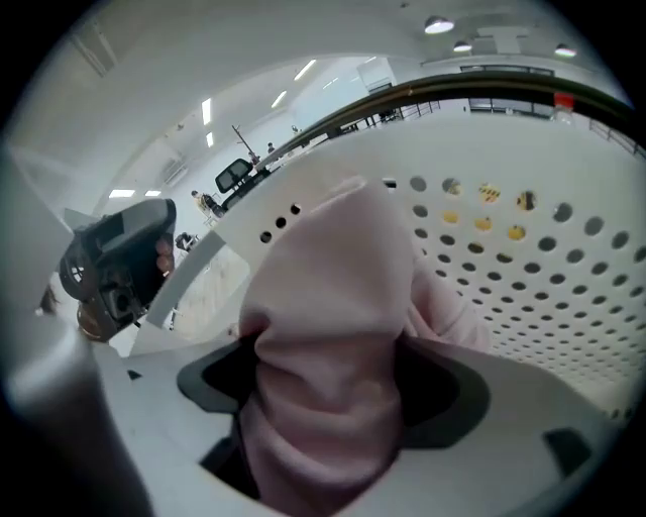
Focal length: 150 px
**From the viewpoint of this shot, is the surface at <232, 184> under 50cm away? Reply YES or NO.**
NO

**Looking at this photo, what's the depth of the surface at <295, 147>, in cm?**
94

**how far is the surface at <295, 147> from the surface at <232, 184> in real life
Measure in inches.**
26

